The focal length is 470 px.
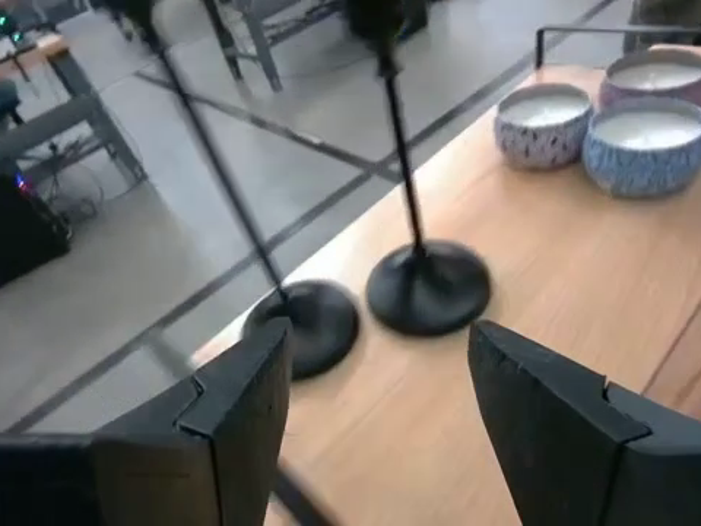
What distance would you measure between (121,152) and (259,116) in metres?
0.849

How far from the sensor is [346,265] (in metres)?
0.294

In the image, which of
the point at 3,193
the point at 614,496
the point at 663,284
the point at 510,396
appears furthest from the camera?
the point at 3,193

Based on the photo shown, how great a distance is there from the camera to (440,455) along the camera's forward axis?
7.74 inches

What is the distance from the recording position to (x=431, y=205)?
31.9 centimetres

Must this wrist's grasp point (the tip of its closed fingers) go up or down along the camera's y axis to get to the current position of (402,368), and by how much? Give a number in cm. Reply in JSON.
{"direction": "down", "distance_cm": 3.2}

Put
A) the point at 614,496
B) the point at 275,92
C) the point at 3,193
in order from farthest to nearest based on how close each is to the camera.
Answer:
the point at 275,92 > the point at 3,193 > the point at 614,496

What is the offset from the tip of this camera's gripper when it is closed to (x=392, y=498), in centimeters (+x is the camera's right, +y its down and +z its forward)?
(0.9, 7.4, 7.9)

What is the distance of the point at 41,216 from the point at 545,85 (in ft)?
8.271

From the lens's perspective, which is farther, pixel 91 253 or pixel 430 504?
pixel 91 253

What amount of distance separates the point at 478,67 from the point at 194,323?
2089mm

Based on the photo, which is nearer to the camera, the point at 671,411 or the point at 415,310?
the point at 671,411

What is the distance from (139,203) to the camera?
2.557 m

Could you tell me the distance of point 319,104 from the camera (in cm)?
287.6

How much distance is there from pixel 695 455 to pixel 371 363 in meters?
0.195

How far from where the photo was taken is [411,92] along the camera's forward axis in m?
2.688

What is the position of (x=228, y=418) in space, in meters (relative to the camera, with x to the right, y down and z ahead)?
(-0.016, 0.021, 0.063)

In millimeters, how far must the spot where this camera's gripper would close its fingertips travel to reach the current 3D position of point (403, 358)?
130

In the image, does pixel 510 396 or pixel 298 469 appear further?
pixel 298 469

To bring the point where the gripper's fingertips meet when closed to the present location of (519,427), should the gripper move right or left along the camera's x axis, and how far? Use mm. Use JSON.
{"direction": "right", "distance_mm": 22}

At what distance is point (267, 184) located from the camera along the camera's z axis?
235.8cm

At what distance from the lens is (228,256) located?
2.012 m

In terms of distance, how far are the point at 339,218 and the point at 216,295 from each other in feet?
1.954

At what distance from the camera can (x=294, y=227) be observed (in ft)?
6.711

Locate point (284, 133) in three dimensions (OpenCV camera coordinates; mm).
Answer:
(-384, -744, 2721)

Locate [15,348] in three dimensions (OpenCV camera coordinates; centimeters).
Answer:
(-139.6, 35.5, 191.6)

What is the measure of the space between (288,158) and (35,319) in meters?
1.401
